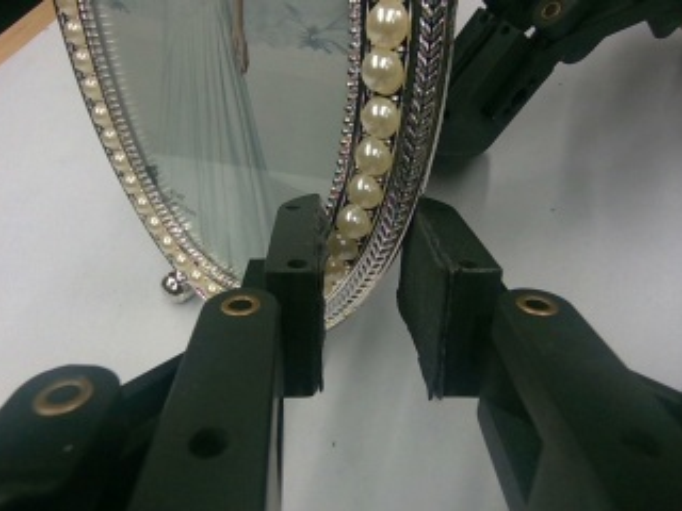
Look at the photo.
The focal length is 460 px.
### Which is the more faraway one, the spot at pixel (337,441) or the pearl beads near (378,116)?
spot at pixel (337,441)

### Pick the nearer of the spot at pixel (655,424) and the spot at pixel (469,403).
spot at pixel (655,424)

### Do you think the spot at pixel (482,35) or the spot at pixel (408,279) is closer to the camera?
spot at pixel (408,279)

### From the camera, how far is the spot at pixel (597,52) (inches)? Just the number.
8.6

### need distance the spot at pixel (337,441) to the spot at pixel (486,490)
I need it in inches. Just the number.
1.7

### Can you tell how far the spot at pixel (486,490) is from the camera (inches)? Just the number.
4.8

